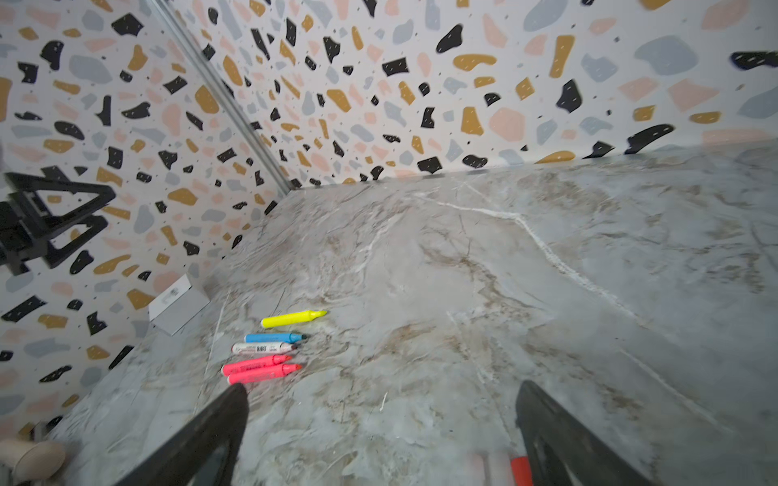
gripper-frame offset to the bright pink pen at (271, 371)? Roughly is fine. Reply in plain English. Move 15 centimetres to the left, 22 centimetres down and 19 centimetres forward.
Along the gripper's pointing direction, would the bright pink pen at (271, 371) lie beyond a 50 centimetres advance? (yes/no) no
